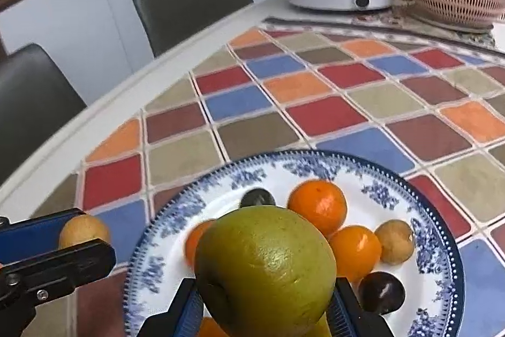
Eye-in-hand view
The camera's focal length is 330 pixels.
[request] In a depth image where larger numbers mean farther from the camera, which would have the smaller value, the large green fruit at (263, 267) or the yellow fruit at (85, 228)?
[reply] The large green fruit.
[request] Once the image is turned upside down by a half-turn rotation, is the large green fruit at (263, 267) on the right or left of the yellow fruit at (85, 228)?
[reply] Left.
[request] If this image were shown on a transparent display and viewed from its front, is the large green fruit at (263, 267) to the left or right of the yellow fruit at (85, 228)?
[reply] Right.
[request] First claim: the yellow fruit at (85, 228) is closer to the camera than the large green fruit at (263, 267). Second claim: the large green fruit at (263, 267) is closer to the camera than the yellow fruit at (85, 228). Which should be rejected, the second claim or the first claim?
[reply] The first claim.
